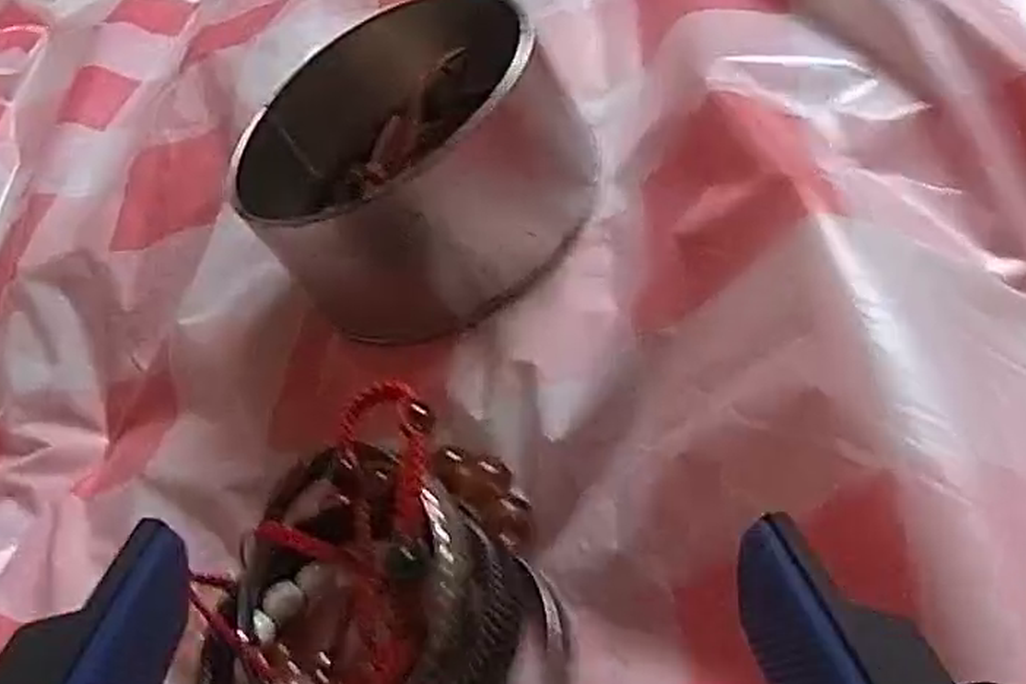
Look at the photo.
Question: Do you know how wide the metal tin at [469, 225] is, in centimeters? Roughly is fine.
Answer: I'd say 9 cm.

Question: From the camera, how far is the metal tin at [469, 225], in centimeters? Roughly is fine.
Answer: It's roughly 22 cm from the lens.

